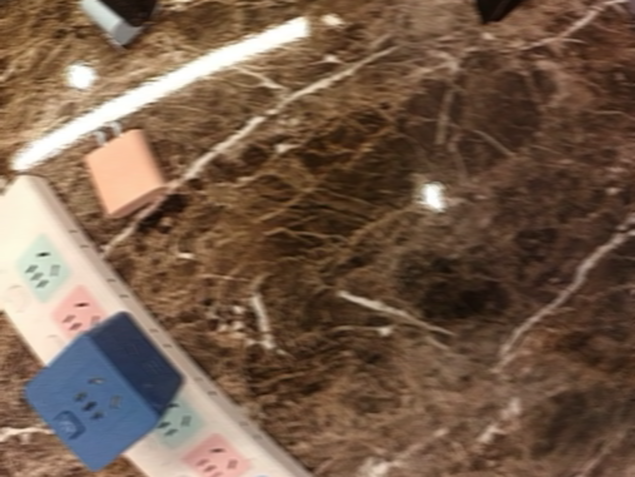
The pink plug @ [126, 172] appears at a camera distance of 0.243 m.
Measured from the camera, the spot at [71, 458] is 0.269 m away.
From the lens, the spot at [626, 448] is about 0.305 m away.
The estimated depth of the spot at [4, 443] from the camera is 0.264 m.
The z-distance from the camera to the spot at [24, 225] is 0.234 m.
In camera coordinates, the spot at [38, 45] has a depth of 0.260 m.
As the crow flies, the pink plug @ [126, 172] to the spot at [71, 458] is 0.228 m.
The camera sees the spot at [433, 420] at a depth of 0.288 m.
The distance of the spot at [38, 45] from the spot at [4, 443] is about 0.323 m.
